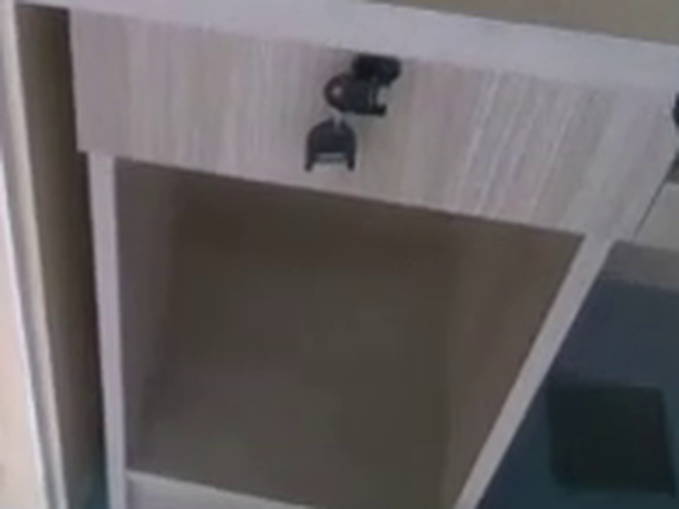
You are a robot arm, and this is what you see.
- What is the depth value of the spot at pixel 304,381?
- roughly 102.9 cm
- How far does the spot at pixel 356,61 lie from the point of view of this shot?
- roughly 51.8 cm
- Say whether the spot at pixel 15,343 is located less than 30 cm from the camera that shot this. Write 1 for yes and 0 for no.
- 0
- the spot at pixel 531,78 vs the spot at pixel 450,332, which is further away
- the spot at pixel 450,332
- Estimate the camera's range to the spot at pixel 395,78.
- roughly 52.6 cm
